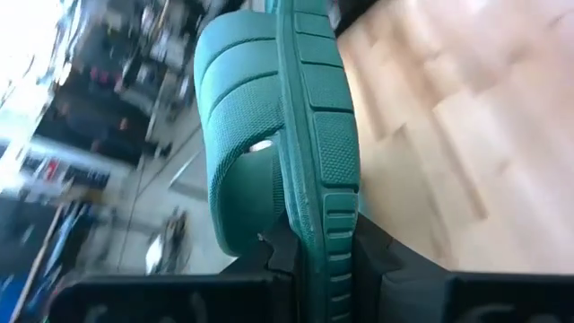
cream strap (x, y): not in the image
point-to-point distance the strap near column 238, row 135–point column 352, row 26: 0.56 metres
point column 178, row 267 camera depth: 2.79 metres
